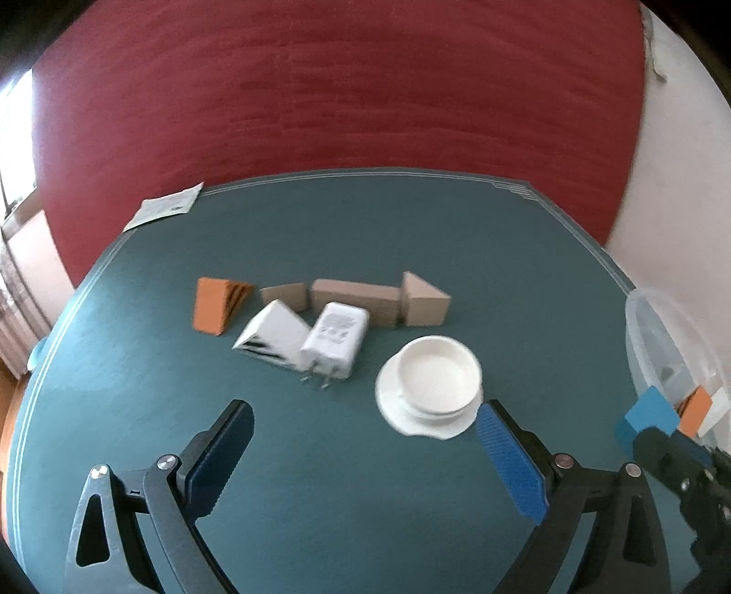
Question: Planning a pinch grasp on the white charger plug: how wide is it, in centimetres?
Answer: Approximately 3.2 cm

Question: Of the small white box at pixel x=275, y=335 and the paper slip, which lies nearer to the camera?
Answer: The small white box

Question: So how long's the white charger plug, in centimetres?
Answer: Approximately 4.9 cm

